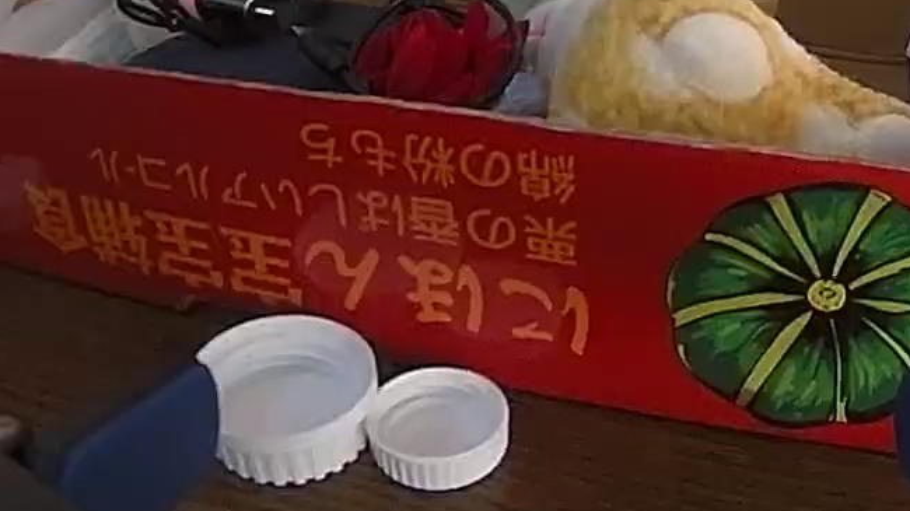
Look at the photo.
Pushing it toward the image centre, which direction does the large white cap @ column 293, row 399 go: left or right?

right

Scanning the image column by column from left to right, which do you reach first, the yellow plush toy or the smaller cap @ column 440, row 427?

the smaller cap

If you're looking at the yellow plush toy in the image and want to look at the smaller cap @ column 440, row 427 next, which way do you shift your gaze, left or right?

left

